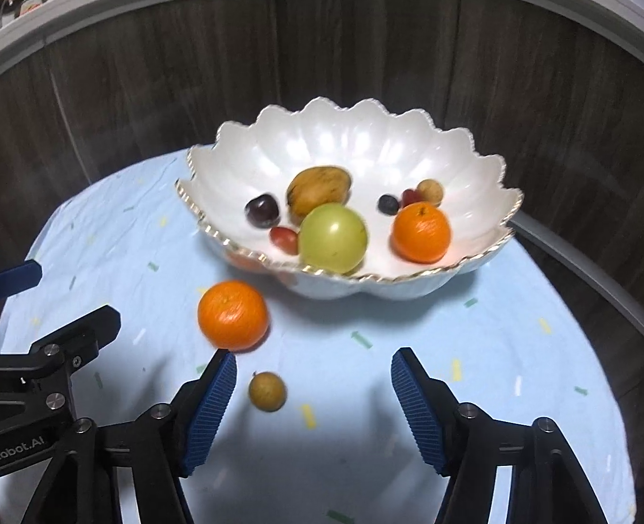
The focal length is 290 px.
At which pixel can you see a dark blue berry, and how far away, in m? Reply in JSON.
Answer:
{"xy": [388, 204], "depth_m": 0.255}

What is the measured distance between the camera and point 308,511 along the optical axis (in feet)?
0.358

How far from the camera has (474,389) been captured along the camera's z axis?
153mm

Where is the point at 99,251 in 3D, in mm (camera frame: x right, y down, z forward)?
(-231, -14, 239)

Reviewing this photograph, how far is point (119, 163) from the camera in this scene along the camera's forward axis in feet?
1.321

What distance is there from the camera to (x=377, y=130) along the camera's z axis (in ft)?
1.046

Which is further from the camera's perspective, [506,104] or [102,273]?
[506,104]

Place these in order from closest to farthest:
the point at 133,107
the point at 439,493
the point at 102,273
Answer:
the point at 439,493 → the point at 102,273 → the point at 133,107

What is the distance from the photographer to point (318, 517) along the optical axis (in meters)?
0.107

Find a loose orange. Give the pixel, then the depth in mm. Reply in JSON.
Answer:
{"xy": [234, 314], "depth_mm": 162}

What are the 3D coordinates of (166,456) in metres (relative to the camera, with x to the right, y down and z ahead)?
(-0.039, 0.049, 0.053)

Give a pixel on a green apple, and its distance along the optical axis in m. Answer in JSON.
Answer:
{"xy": [333, 237], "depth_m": 0.184}

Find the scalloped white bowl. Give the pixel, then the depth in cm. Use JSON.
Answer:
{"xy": [489, 196], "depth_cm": 22.0}

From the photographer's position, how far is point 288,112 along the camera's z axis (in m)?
0.311

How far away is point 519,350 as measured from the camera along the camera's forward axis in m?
0.168

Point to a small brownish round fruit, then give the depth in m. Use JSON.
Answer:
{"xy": [267, 391], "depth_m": 0.142}

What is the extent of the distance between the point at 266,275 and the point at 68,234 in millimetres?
277

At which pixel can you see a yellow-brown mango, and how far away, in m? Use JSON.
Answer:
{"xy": [320, 188], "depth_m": 0.227}

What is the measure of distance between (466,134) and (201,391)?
31.9cm

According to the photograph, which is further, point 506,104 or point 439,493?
point 506,104

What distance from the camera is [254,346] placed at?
0.592 ft

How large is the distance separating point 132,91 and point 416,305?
20.53 inches

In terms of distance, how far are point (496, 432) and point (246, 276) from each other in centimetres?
19.7
